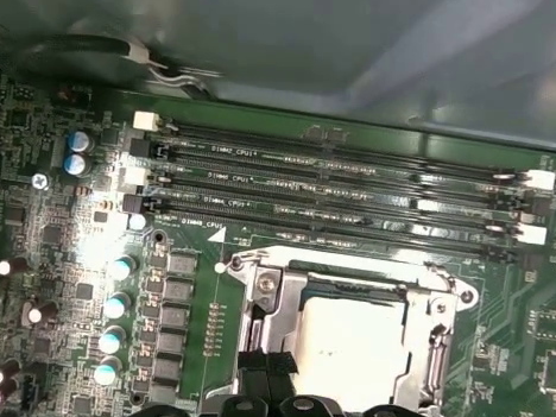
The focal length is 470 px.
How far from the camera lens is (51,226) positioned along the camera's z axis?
182 mm

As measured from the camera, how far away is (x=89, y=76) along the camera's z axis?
0.555ft

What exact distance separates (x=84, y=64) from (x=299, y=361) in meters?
0.135

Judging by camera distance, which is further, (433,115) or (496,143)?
(496,143)

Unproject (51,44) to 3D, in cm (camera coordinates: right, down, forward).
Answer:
(-6.2, -4.5, 12.2)

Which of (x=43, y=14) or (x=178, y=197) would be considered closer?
(x=43, y=14)

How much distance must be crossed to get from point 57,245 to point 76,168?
1.33 inches

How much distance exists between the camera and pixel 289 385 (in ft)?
0.442

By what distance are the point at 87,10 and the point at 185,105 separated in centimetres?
7.3

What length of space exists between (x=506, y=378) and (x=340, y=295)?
80 mm

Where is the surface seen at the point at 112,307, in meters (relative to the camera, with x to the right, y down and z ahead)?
(-0.064, 0.038, 0.178)

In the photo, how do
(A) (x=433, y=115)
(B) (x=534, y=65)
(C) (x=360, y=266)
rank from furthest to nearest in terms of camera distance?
(C) (x=360, y=266)
(A) (x=433, y=115)
(B) (x=534, y=65)

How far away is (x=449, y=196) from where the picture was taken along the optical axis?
0.195 m

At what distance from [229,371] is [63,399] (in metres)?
0.069

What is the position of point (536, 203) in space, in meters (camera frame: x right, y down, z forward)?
(0.096, -0.002, 0.182)

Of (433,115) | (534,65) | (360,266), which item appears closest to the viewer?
(534,65)

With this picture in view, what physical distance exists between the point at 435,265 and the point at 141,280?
11.9 cm

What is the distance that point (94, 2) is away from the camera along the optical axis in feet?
0.353

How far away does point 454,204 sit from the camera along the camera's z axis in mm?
195

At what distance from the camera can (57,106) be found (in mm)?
180

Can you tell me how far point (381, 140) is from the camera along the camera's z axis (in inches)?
7.54

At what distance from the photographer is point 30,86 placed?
0.587ft

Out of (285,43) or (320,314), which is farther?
(320,314)
